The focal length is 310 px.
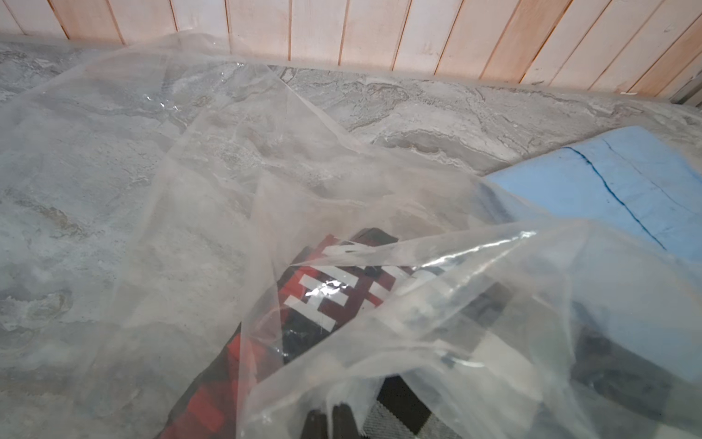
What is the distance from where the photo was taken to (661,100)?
1.793 ft

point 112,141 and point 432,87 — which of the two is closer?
point 112,141

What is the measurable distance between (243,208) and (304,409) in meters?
0.20

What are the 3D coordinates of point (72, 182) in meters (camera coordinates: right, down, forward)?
(-0.249, -0.031, 0.263)

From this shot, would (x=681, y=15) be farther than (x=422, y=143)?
Yes

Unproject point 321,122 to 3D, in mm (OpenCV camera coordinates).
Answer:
(-35, -99, 351)

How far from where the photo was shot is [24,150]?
271 millimetres

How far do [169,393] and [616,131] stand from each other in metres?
0.54

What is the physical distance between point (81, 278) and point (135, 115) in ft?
0.55

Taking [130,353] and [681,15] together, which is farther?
[681,15]

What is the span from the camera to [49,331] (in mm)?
202

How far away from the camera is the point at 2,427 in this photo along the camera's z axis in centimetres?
17.1

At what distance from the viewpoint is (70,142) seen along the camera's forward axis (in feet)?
0.93

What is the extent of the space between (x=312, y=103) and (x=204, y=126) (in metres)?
0.12

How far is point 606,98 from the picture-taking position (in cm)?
48.0

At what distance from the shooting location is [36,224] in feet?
0.78

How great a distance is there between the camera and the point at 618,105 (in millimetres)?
476

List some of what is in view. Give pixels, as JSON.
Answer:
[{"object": "red-and-black checked cloth", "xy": [324, 296]}]
